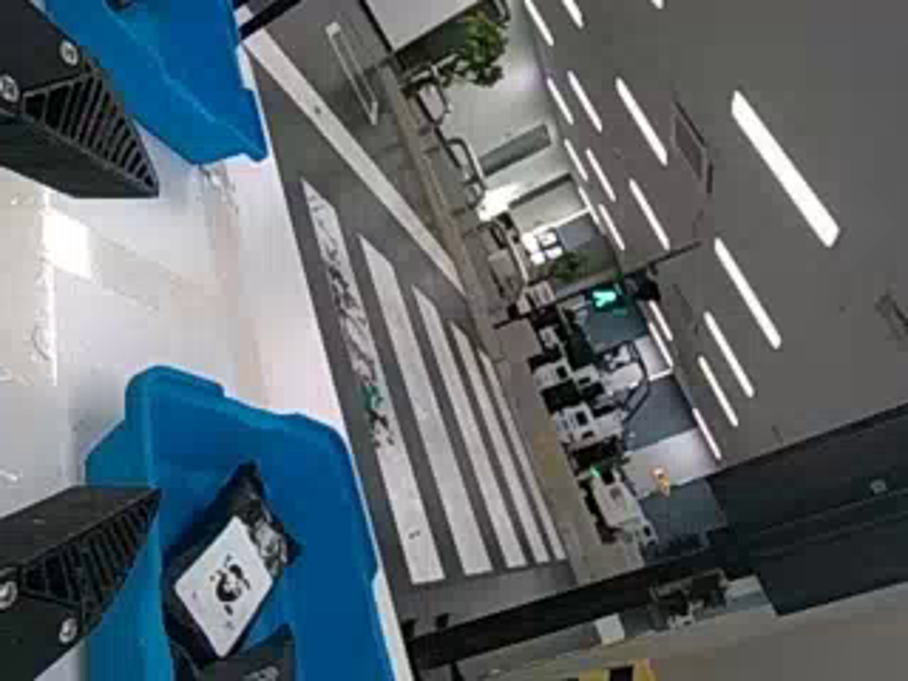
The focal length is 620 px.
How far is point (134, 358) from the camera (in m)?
0.450
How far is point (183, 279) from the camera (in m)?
0.550
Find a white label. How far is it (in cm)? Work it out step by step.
Position in the image: (222, 588)
Endpoints: (196, 623), (256, 556)
Span in the image = √((256 - 196)² + (623 - 556)²) = 90 px
Real span ≈ 5.8 cm
Depth = focal length × real span / span in the image = 620 × 5.8 / 90 = 40.0 cm
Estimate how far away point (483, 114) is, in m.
7.797
